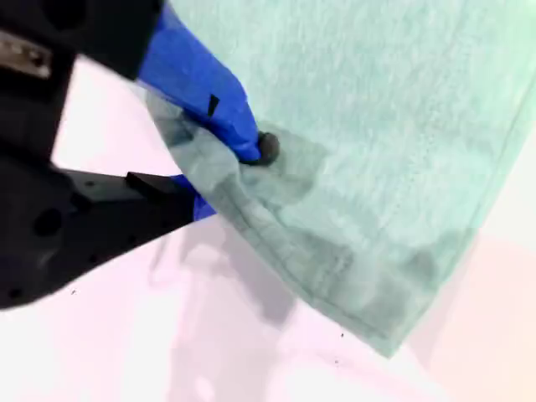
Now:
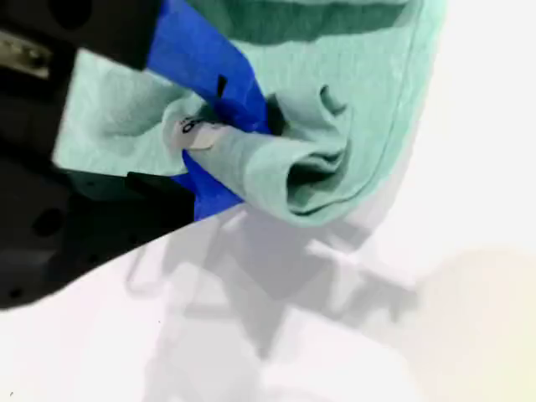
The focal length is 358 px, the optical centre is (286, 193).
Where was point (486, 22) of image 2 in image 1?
out of view
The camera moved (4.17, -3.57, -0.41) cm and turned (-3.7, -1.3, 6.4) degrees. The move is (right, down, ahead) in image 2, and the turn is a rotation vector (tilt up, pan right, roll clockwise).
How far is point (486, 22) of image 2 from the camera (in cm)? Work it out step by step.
Same point in image 1: out of view, so can't triangulate
Depth ≈ 11.7 cm
